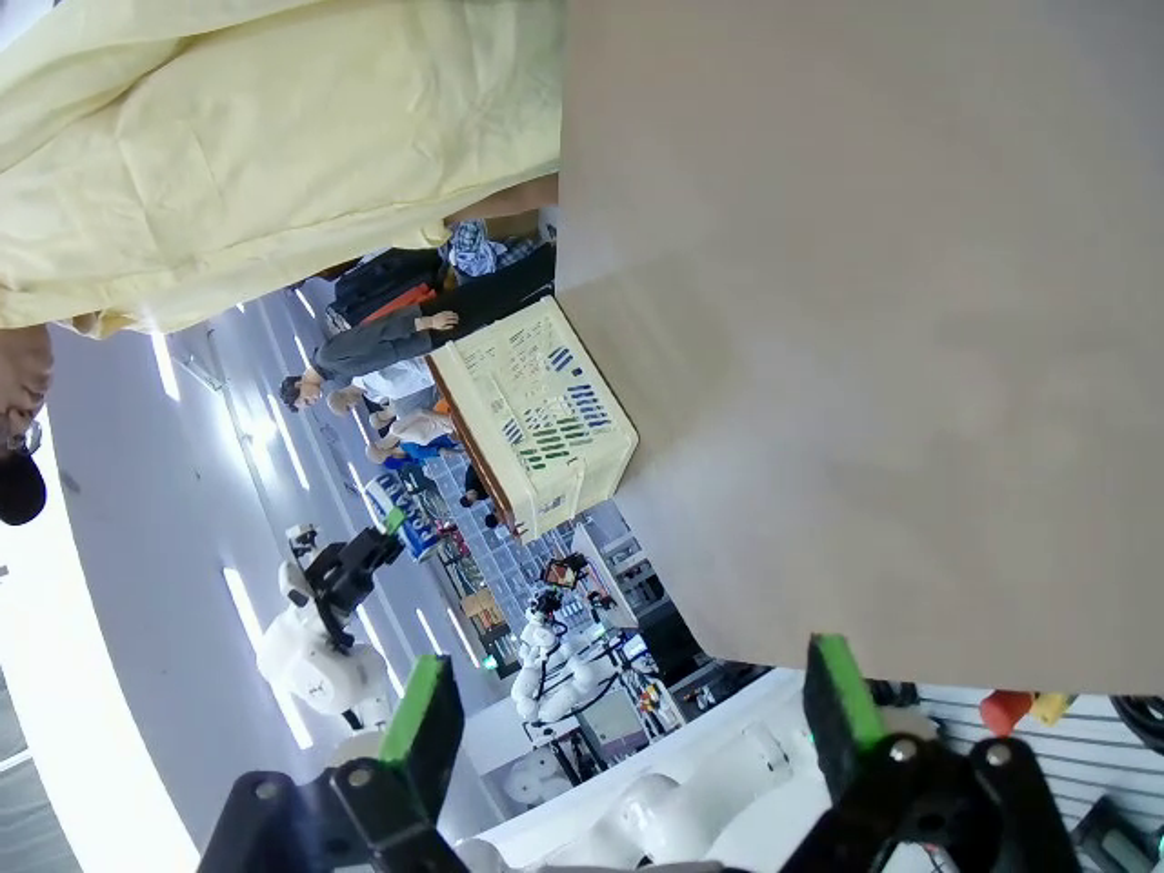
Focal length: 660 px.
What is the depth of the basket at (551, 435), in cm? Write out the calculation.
Actual size ≈ 20.4 cm
Opposite edges: (472, 451), (600, 379)
Size in pixels = √((600 - 472)² + (451 - 379)²) = 147 px
Distance = focal length × actual size / size in pixels = 660 × 20.4 / 147 = 91.6 cm
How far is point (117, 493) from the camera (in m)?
2.615
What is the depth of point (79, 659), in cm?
198.0
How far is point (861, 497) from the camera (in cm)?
44.2
